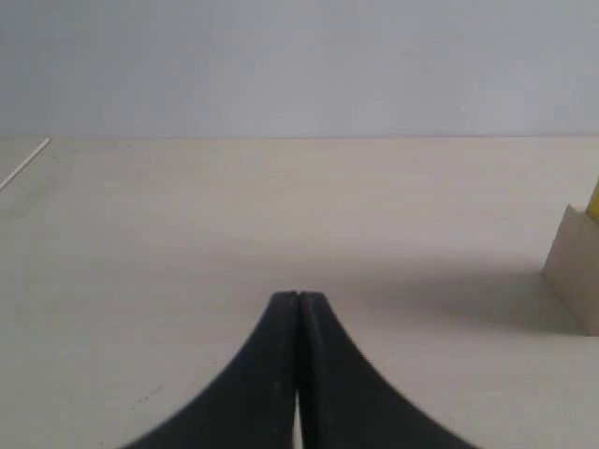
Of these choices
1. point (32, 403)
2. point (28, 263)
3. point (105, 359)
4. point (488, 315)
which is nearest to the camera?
point (32, 403)

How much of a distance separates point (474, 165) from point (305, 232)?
269mm

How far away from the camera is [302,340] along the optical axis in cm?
9.7

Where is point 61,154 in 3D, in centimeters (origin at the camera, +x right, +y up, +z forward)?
(-32.6, 6.7, 64.1)

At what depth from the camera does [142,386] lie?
341mm

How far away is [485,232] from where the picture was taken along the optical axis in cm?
49.3

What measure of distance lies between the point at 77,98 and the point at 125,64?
93 millimetres

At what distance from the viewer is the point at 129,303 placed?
1.343ft

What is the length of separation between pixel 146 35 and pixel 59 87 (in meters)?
0.15

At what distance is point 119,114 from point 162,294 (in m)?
0.35

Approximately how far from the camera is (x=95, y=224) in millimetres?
508

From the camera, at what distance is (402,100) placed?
0.65 m

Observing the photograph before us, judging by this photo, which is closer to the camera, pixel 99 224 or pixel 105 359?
pixel 105 359

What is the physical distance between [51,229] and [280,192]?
25.3cm

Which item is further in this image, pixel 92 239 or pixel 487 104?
pixel 487 104

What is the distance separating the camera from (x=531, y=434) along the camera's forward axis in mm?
311

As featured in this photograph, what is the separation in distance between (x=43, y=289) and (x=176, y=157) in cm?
26.2

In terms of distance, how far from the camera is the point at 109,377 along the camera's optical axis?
34.8 centimetres

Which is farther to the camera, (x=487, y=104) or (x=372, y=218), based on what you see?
(x=487, y=104)

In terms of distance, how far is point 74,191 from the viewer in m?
0.56

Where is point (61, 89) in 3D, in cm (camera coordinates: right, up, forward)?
(-32.7, 15.8, 64.3)

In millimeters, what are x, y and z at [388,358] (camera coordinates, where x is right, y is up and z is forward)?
(71, -121, 360)

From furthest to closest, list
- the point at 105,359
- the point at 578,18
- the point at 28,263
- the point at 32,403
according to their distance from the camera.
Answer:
1. the point at 578,18
2. the point at 28,263
3. the point at 105,359
4. the point at 32,403
